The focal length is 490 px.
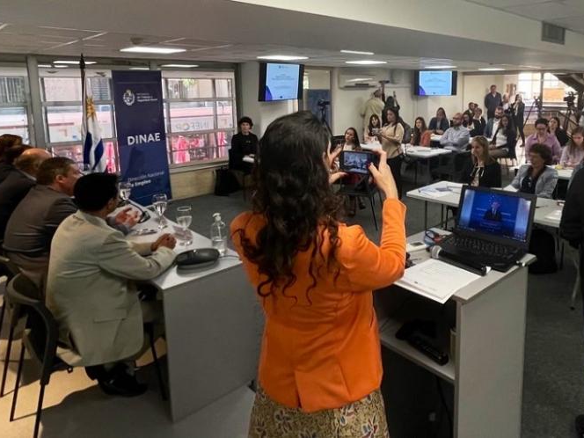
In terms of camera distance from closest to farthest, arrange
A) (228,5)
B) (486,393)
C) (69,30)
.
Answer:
(486,393) → (228,5) → (69,30)

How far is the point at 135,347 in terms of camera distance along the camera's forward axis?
2.48 m

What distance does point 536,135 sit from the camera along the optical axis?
23.5 feet

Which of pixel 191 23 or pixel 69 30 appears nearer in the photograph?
pixel 191 23

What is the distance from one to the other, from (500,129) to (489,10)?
237 inches

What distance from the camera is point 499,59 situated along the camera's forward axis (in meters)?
5.79

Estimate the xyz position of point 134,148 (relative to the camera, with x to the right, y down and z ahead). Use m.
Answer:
(-2.23, -1.01, 7.12)

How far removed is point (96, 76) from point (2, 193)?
14.2 feet

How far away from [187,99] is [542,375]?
22.4ft

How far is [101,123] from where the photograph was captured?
296 inches

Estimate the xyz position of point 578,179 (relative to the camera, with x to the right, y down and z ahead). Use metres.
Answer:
(1.22, -0.17, 2.03)

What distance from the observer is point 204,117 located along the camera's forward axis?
336 inches

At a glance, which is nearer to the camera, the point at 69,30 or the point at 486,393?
the point at 486,393

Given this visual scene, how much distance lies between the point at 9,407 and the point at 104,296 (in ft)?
3.35

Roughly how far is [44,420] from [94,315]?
756 mm

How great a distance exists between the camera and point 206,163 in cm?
841

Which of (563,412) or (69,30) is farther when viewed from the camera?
(69,30)

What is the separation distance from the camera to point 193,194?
822 centimetres

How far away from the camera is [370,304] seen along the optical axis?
4.42 ft

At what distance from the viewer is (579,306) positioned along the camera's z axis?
3705 millimetres

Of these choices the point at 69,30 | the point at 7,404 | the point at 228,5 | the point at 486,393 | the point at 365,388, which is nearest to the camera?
the point at 365,388

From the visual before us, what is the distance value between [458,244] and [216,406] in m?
1.56

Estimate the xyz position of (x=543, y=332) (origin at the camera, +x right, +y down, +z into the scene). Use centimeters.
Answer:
(175, 80, 333)
